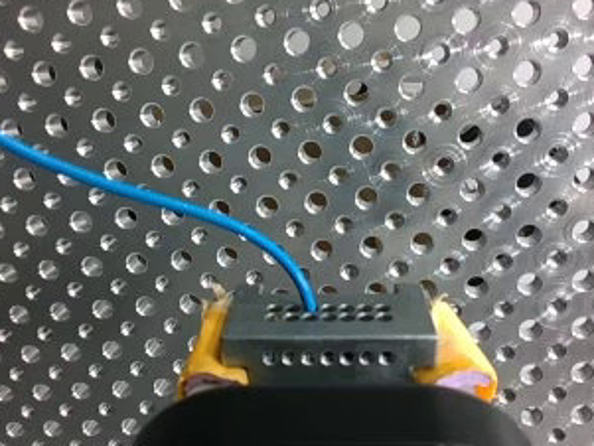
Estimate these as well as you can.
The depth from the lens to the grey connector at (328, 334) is 11 centimetres.
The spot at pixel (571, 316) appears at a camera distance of 23 centimetres.
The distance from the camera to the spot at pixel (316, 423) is 8 centimetres.
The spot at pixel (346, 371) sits 11 centimetres from the camera.
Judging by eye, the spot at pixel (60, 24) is 23 centimetres from the camera.
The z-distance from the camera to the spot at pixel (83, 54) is 23 centimetres.
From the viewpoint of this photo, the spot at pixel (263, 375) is 11 centimetres away.
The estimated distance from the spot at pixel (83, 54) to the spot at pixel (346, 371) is 18 centimetres.
